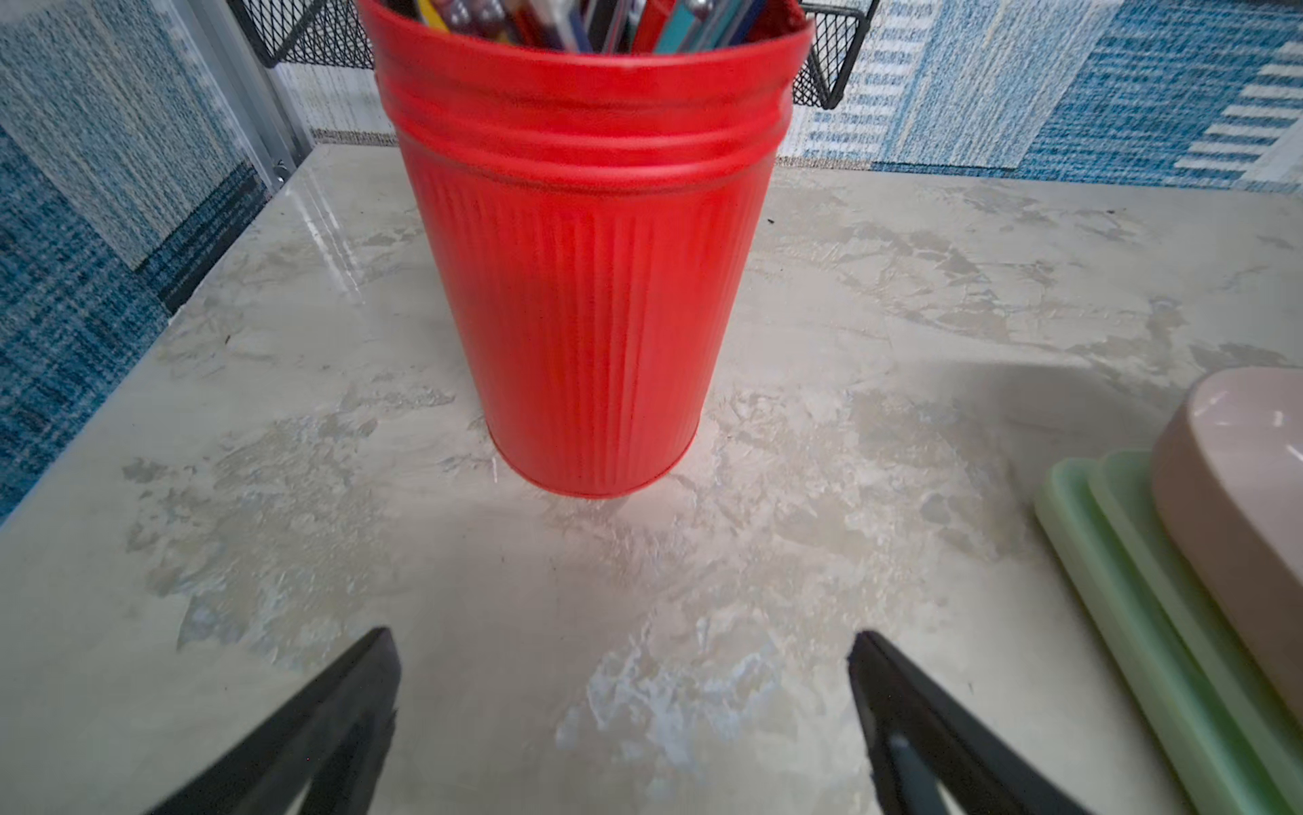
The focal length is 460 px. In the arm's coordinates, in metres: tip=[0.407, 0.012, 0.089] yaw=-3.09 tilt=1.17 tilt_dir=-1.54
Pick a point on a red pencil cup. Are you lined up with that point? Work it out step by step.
Red pencil cup: at (590, 168)
Spot straight below the gripper: (620, 708)
Offset right in the image ≈ -0.011 m
Offset up in the image ≈ 0.070 m
Image right, in the arm's axes = (cos(yaw), sin(yaw)) = (cos(-3.09), sin(-3.09)) = (-0.999, -0.052)
Image up, in the arm's axes = (-sin(yaw), cos(yaw)) = (0.052, -0.999)
Move = offset right × image right + offset up × image up = -0.011 × (-0.999, -0.052) + 0.070 × (0.052, -0.999) = (0.015, -0.069) m
New position = tip + move = (0.407, 0.012) + (0.015, -0.069) = (0.422, -0.057) m
Distance to move = √(0.015² + (-0.069)²) = 0.071 m
Lined up (within 0.02 m)? 0.071 ≥ 0.02, so no
